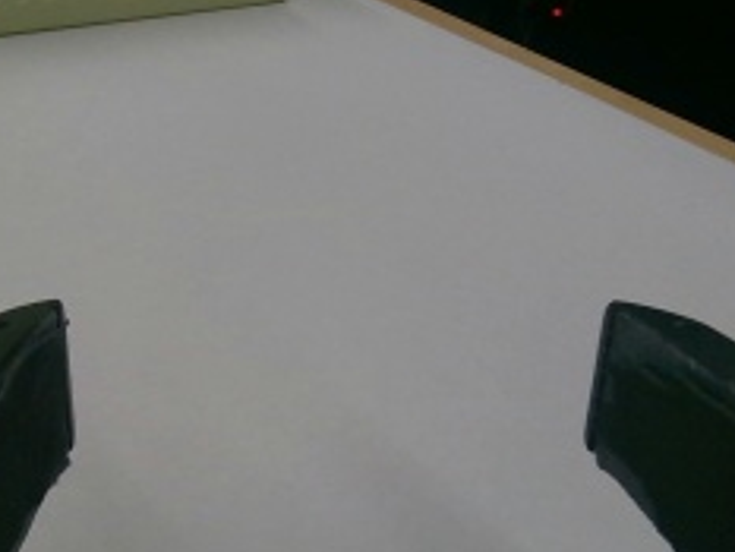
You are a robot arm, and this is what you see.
Is the camera more than 0.74 m away from the point at <730, 175>? -> no
Tell me how far into the scene the point at <197, 433> sits, measured from the camera. Answer in a sentence. -> I'd say 0.177 m.
Tell me the distance from the camera to the point at <326, 4>. Answer in a sentence. -> The point at <326, 4> sits about 0.483 m away.
Find the distance between the point at <496, 11> and the camera. Answer in a sentence. -> It's roughly 1.728 m from the lens.
What is the Euclidean distance between the point at <730, 175> and the point at <89, 140>? Answer in a sentence. -> They're about 0.334 m apart.
Camera distance of the point at <175, 304>? Tell me briefly. -> Close to 0.213 m.
